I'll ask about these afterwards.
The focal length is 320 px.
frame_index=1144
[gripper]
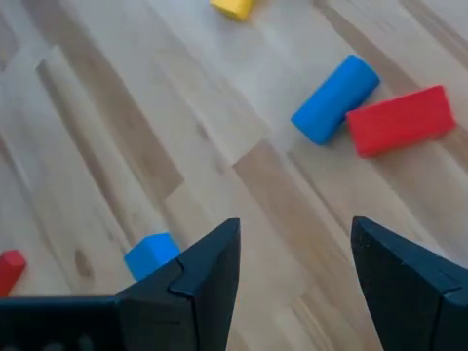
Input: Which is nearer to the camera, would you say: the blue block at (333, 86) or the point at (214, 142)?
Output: the blue block at (333, 86)
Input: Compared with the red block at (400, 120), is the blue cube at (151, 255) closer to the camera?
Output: no
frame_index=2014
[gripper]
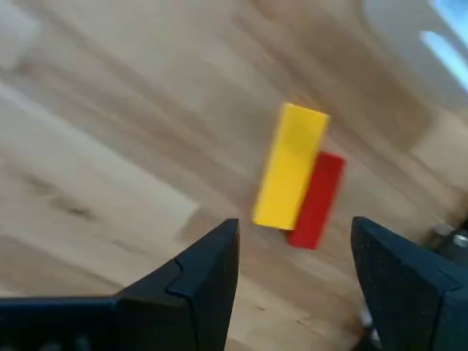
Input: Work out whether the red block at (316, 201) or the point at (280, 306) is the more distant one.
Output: the point at (280, 306)
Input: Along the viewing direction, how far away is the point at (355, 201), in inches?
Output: 9.9 in
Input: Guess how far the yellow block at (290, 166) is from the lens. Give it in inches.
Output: 9.0 in
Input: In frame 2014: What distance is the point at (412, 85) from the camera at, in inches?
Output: 9.0 in
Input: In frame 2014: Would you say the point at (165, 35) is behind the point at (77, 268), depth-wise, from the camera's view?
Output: no
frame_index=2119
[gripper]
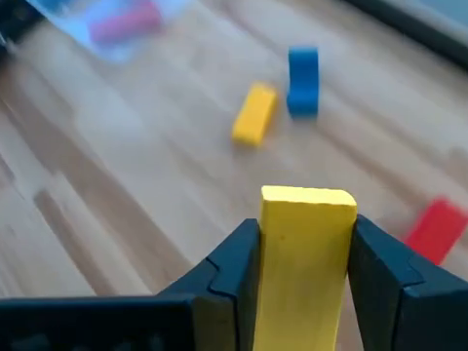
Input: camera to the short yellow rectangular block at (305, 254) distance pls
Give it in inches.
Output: 3.8 in
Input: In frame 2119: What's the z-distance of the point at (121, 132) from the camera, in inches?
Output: 15.1 in
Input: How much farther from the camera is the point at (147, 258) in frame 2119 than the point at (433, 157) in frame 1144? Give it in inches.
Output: 4.6 in
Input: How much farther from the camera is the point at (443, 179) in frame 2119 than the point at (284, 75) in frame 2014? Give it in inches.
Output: 1.8 in
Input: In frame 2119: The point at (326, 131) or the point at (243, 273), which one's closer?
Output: the point at (243, 273)
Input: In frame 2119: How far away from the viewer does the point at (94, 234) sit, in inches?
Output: 13.7 in
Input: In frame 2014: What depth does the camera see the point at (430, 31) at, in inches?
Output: 6.4 in
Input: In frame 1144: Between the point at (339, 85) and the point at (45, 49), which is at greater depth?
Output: the point at (45, 49)
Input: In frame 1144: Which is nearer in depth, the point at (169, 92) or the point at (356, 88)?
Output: the point at (356, 88)
